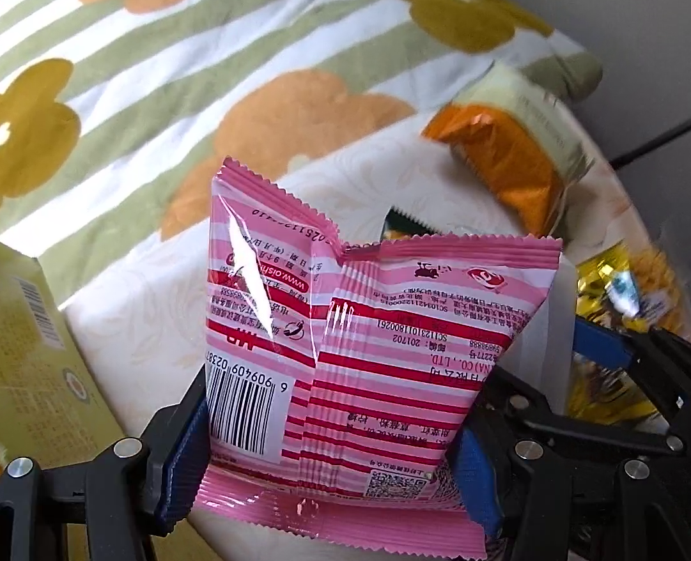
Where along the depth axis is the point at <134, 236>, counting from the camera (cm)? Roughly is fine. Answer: About 38 cm.
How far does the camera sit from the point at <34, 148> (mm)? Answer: It's 392 mm away.
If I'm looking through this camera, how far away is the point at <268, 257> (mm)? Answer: 99 mm from the camera.
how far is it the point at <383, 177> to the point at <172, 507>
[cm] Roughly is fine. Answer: Just about 23 cm.
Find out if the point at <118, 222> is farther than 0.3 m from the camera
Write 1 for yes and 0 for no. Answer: 1
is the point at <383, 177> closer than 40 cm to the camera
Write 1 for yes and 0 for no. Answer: 1
